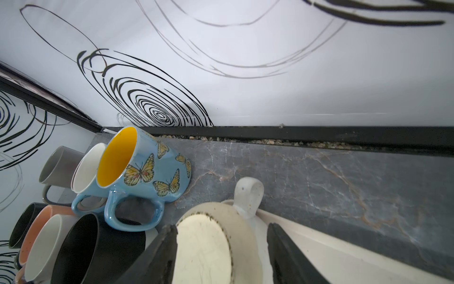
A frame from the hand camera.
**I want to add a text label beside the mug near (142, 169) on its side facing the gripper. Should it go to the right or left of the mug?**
Right.

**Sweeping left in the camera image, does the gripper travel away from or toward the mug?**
Toward.

